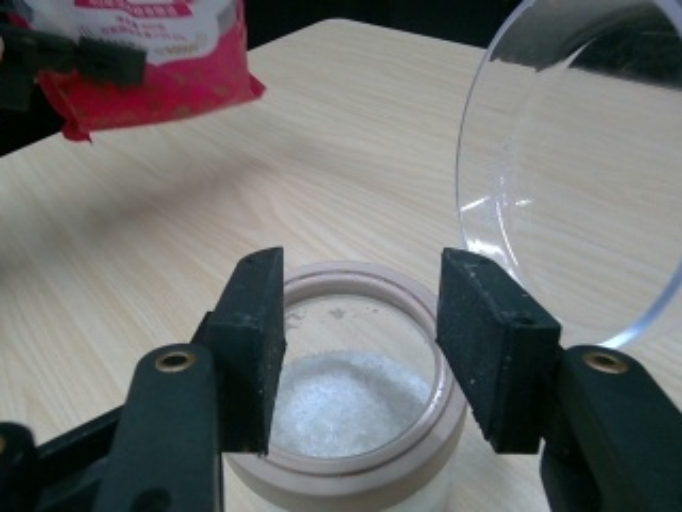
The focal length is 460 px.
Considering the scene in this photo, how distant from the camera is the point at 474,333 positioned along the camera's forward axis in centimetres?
8.5

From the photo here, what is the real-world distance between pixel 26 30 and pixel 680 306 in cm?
32.4

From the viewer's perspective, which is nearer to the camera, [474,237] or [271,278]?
[271,278]

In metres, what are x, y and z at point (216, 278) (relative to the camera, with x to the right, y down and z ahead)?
(-0.081, 0.014, 0.297)

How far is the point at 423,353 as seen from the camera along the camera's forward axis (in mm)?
144

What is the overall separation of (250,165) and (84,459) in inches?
13.65

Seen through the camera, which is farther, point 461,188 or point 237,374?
point 461,188

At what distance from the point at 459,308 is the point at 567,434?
30 mm

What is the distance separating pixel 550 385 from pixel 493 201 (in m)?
0.078

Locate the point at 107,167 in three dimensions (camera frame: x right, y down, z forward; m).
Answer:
(-0.213, -0.081, 0.413)

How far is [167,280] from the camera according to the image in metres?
0.300

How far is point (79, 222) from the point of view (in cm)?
35.6

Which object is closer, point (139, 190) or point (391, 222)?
point (391, 222)

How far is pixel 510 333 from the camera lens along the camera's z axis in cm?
7.2

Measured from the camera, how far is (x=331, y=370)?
0.484 ft

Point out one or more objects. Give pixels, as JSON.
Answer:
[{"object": "lid", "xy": [606, 161]}]

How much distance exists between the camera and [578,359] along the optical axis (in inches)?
2.74

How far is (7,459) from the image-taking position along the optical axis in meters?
0.052
